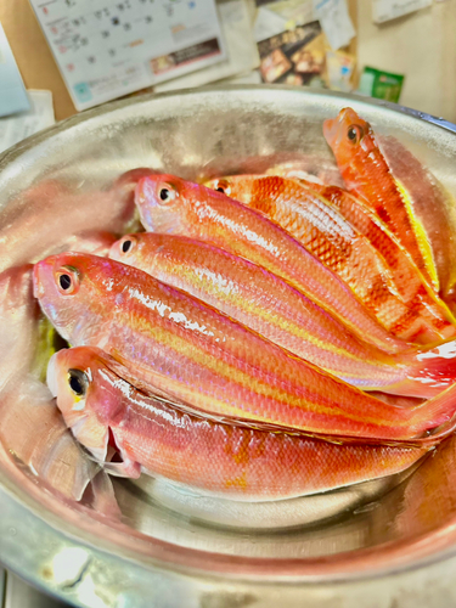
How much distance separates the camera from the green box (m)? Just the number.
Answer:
0.766
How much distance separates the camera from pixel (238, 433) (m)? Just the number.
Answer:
0.380
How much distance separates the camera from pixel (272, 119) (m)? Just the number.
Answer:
0.512
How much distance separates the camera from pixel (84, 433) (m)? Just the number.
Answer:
0.380
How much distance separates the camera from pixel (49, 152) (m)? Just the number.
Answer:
0.451
